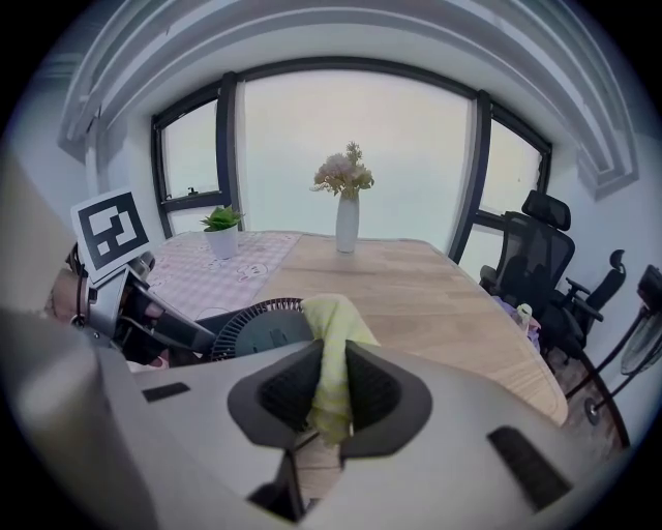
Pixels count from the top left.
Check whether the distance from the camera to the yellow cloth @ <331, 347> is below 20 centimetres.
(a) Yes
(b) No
(a)
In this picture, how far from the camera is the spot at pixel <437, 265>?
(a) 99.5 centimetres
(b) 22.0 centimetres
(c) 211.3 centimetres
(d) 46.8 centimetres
(d)
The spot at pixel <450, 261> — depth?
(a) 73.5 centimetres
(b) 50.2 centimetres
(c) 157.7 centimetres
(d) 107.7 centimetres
(b)
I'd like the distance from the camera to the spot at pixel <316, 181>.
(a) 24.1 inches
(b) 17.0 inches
(b)
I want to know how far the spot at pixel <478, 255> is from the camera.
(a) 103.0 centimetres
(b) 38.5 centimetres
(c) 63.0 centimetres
(a)
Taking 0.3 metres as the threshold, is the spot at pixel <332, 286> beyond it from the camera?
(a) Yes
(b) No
(a)
